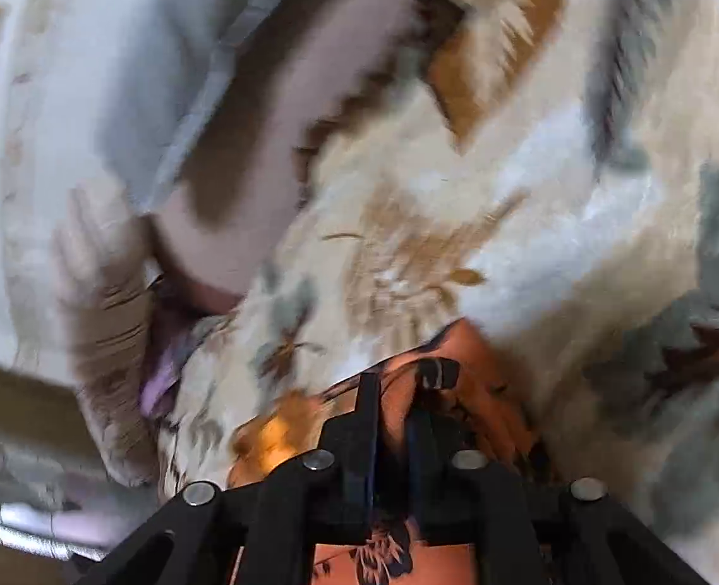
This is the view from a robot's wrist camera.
Prompt: From where the camera stands, is the point at (520, 250) or the point at (289, 1) closer?
Response: The point at (520, 250) sits closer.

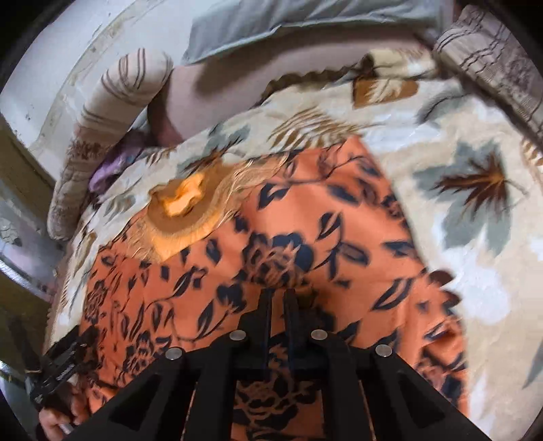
Prompt: From where the camera stands, is the point at (390, 109) or the point at (278, 400) closer?
Response: The point at (278, 400) sits closer.

